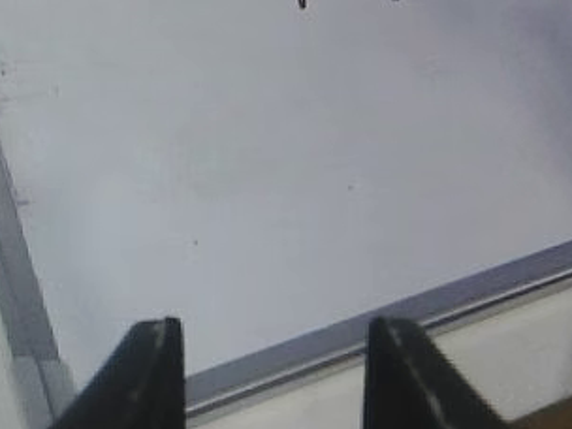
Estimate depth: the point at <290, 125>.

433 millimeters.

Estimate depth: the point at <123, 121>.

421 millimeters.

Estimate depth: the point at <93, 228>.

397 millimeters.

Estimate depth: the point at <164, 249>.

398 millimeters.

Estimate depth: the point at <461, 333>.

408 millimeters.

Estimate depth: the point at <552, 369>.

408 millimeters.

